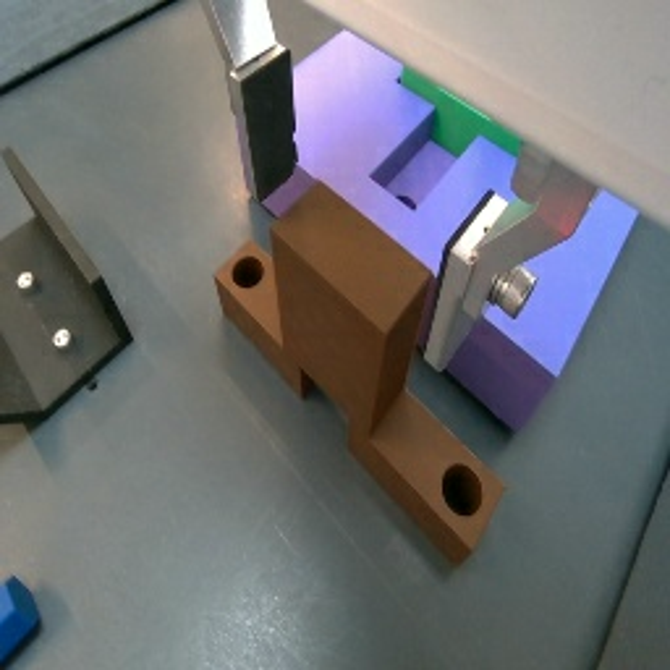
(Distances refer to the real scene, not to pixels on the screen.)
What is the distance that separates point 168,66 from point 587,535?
438 mm

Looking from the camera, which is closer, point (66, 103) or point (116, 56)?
point (66, 103)

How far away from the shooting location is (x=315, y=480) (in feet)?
0.731

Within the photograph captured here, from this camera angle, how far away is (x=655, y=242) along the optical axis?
302 millimetres

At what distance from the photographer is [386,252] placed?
6.27 inches

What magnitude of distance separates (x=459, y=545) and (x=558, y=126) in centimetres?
15.8

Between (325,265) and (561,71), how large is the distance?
10.2cm

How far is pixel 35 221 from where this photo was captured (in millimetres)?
295

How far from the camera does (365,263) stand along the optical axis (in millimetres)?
157

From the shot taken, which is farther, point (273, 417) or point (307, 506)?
point (273, 417)

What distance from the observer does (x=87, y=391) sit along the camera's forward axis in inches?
9.60

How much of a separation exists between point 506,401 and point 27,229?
33.3cm

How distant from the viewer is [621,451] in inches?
9.10

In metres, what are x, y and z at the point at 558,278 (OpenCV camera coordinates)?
(0.122, -0.022, 0.214)

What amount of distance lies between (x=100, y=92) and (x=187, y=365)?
25.1 cm

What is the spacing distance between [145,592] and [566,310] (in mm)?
235

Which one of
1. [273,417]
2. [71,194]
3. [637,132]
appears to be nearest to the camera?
[637,132]

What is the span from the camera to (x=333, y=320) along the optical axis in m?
0.166

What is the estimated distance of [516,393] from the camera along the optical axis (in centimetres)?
21.3

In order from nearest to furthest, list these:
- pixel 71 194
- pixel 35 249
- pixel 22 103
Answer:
pixel 35 249 < pixel 71 194 < pixel 22 103

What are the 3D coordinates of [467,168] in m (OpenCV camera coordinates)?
(0.086, -0.077, 0.251)

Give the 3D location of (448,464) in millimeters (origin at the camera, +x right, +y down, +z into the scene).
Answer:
(58, 47, 196)

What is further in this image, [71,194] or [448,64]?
[71,194]
